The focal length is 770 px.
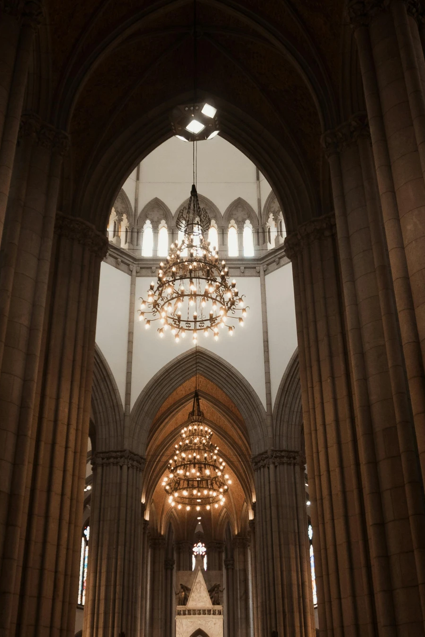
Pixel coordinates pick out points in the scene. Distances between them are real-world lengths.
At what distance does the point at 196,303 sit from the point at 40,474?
33.1ft

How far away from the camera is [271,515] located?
29409 mm

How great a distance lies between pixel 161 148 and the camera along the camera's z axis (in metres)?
33.6

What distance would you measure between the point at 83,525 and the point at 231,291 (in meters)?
29.9

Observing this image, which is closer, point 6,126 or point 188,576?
point 6,126

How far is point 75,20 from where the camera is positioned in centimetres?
1820

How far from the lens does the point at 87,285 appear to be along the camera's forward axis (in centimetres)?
1876

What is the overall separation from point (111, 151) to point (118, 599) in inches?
634

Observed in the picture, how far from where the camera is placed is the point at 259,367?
32422 millimetres

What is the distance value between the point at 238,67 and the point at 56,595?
1444cm

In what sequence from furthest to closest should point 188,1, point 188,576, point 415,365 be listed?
point 188,576 > point 188,1 > point 415,365

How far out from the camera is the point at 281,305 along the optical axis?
3262 cm

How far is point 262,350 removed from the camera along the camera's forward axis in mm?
32667

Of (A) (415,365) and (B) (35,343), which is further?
(B) (35,343)

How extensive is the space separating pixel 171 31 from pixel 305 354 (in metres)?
9.48

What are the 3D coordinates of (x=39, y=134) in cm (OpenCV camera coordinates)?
(-372, -394, 1655)

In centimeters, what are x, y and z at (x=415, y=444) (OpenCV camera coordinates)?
(318, 198, 1202)

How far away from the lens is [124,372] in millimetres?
31949

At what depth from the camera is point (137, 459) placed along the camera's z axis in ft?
101

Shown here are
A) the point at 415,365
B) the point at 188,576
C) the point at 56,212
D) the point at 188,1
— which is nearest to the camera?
the point at 415,365

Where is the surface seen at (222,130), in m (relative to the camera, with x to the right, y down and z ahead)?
(0.29, -5.34, 22.08)

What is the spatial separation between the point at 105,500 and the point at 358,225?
18.2 meters

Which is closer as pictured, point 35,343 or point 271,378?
point 35,343
